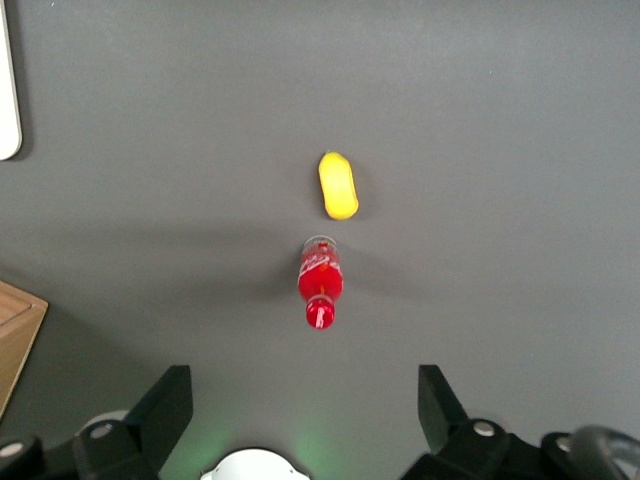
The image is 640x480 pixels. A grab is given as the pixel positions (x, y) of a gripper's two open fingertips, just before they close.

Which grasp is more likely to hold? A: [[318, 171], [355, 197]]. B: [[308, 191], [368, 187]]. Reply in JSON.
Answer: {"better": "B", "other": "finger_hits_object"}

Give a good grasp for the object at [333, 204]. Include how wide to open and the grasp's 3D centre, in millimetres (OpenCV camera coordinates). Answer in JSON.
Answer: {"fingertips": [[314, 190], [359, 179]], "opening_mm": 59, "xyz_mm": [16, -71, 495]}

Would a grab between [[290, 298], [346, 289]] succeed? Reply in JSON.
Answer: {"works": true}

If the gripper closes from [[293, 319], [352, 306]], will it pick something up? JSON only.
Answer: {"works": true}

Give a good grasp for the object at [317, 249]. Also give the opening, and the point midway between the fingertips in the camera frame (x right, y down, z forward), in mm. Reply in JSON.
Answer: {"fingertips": [[287, 303], [352, 294]], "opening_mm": 66, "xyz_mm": [-5, 60, 393]}

